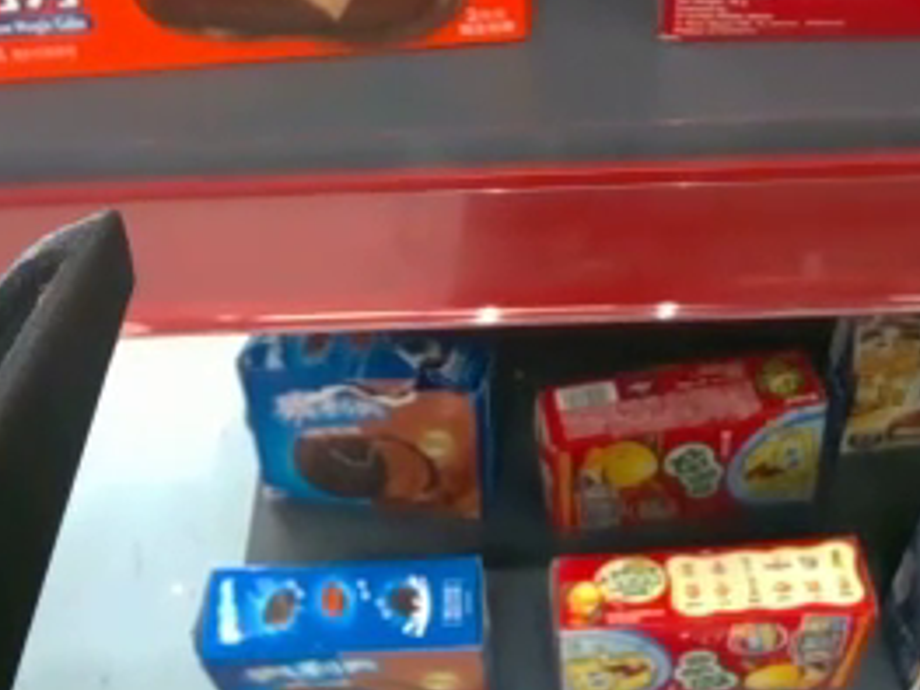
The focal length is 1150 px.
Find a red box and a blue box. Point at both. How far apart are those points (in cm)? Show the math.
Red box: pixel (711, 618), depth ≈ 50.4 cm
Blue box: pixel (337, 646), depth ≈ 50.3 cm
Difference in the image plane ≈ 16.5 cm
Depth difference = 50.4 − 50.3 = 0.1 cm
Total distance = √(difference in the image plane² + depth difference²) = √(16.5² + 0.1²) = 16.5 cm
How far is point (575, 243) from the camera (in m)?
0.271
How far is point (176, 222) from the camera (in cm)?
27.1
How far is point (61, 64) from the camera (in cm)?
28.1
